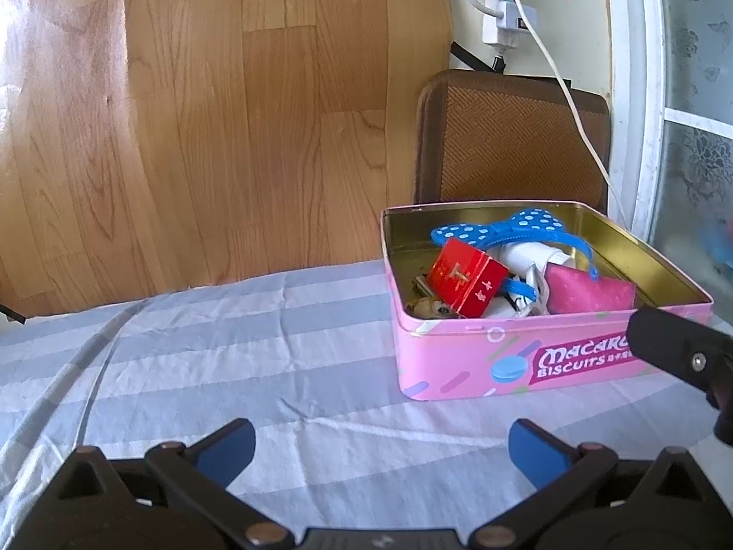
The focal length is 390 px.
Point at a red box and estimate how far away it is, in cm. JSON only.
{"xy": [468, 280], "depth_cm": 32.0}
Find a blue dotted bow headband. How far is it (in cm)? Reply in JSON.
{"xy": [509, 228], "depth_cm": 41.7}
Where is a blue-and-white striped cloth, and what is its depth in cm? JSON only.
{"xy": [208, 361], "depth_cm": 34.8}
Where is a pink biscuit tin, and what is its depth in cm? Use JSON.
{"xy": [462, 366], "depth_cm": 27.3}
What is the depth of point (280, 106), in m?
0.405
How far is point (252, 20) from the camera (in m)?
0.330
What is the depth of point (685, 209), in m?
0.482
